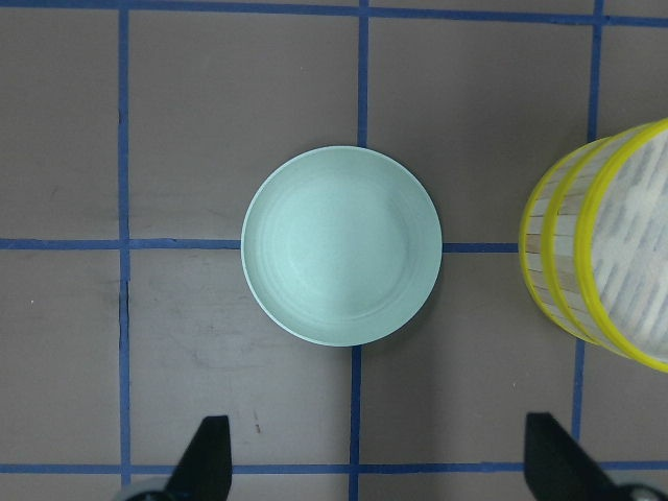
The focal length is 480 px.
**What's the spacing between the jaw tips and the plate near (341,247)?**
34.8 cm

